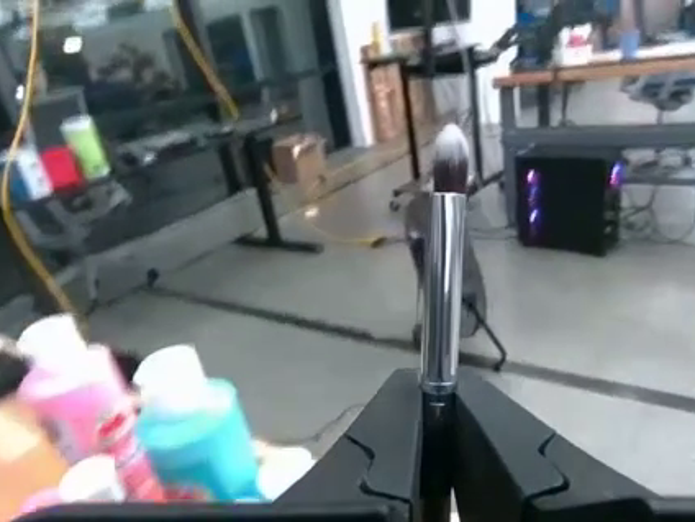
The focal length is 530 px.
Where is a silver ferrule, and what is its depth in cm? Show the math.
Location: (445, 260)
Opposite edges: (438, 393), (446, 195)
Size in the image = √((446 − 438)² + (393 − 195)²) = 198 px
Physical size ≈ 3.5 cm
Distance from the camera = focal length × physical size / size in the image = 530 × 3.5 / 198 = 9.4 cm
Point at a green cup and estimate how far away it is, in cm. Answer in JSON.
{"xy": [79, 132], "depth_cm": 201.1}
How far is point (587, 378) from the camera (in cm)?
173.4
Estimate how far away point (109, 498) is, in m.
0.28
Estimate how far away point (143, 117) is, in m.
3.62
